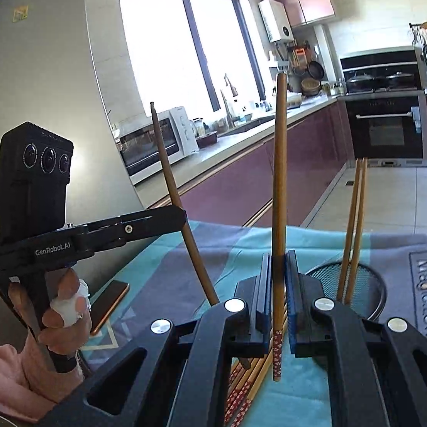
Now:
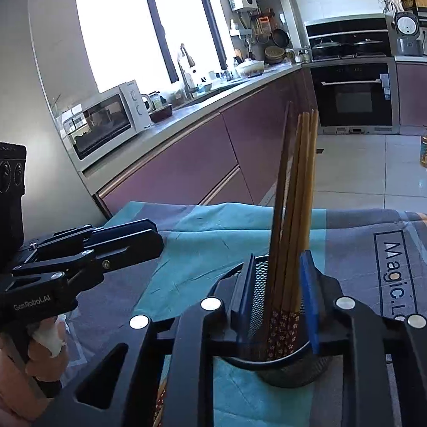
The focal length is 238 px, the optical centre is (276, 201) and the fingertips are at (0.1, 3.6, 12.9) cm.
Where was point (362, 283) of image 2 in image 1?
[400, 290]
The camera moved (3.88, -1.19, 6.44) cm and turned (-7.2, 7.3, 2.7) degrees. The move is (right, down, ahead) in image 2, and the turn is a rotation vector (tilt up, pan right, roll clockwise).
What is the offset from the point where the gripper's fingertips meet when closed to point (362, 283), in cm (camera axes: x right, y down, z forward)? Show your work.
Same point in image 1: (400, 290)
Lens distortion: too large to triangulate
Estimated depth: about 22.0 cm
Right of the camera: about 8.7 cm
Down from the camera: about 8.3 cm
Offset = (right, down, depth) - fingertips = (8.7, 8.3, 22.0) - (0.1, 3.6, 12.9) = (8.6, 4.7, 9.1) cm
Between the fingers? no
